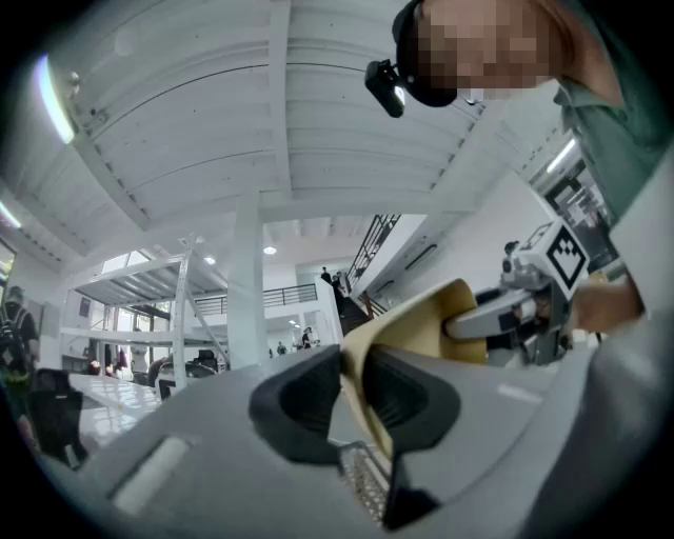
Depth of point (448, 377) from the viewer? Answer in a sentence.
In camera coordinates, point (448, 377) has a depth of 6 cm.

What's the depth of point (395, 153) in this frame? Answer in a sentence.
The image puts point (395, 153) at a depth of 143 cm.

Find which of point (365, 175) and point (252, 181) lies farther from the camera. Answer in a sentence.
Comparing point (252, 181) and point (365, 175), the more distant object is point (365, 175).

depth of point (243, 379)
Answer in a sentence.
Point (243, 379) has a depth from the camera of 6 cm.

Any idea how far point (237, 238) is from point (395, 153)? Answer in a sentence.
Between point (237, 238) and point (395, 153), the distance is 178 cm.

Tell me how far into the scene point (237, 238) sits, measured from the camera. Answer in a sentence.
Point (237, 238) lies at roughly 124 cm from the camera.

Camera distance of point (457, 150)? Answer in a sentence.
From where the picture was taken, point (457, 150) is about 140 cm away.

